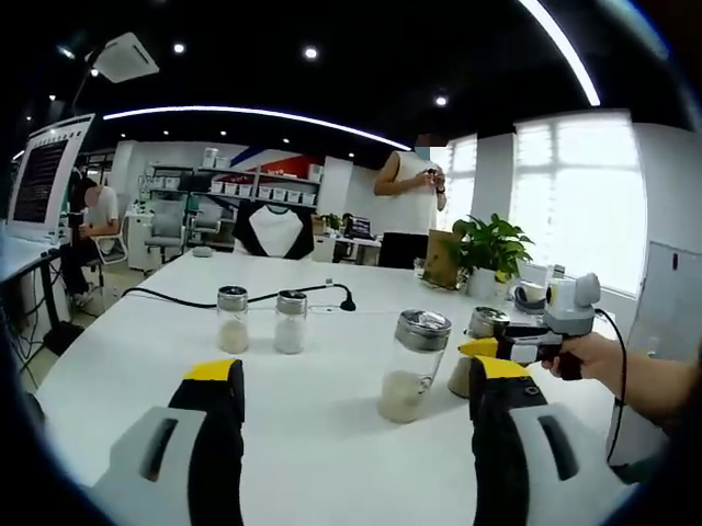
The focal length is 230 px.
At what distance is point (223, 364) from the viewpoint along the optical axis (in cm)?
9.0

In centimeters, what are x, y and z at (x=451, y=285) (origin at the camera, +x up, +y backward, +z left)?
(-10.8, -94.6, -40.2)

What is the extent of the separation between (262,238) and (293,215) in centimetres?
23.9

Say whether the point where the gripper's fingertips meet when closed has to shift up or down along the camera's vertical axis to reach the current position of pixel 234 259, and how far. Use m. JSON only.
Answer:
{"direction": "up", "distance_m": 0.056}

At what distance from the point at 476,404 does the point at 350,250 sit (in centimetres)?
419.0

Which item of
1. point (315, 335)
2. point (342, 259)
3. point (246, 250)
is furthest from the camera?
point (342, 259)

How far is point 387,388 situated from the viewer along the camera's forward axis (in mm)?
211

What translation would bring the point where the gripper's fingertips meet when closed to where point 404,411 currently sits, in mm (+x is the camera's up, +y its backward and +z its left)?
(-107, -76, -50)

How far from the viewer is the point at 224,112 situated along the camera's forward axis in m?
3.312

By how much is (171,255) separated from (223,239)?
4.090 feet

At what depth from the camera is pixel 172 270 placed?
526mm

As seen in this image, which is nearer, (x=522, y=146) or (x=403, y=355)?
(x=403, y=355)

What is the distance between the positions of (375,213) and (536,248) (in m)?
4.022

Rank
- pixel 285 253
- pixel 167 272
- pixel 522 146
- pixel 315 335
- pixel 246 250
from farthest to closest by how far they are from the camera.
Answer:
pixel 522 146 > pixel 285 253 > pixel 246 250 > pixel 167 272 > pixel 315 335

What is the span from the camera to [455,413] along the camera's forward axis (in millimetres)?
219

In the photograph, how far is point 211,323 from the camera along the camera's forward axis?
0.327 meters

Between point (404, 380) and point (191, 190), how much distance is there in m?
3.851

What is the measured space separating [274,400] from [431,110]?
3673 millimetres

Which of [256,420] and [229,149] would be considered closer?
[256,420]

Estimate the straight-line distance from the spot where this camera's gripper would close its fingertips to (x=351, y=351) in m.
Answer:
0.247

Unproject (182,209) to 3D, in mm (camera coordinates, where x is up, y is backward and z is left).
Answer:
(717, -2504, 2493)

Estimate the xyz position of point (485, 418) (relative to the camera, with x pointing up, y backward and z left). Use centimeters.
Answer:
(-5.8, -6.1, -4.7)

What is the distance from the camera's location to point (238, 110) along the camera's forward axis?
2628 millimetres

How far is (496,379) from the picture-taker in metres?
0.076

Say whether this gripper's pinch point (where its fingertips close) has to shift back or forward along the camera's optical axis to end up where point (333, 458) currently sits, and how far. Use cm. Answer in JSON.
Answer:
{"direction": "forward", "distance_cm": 2.2}

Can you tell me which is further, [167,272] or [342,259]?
[342,259]

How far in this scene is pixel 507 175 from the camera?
7.327ft
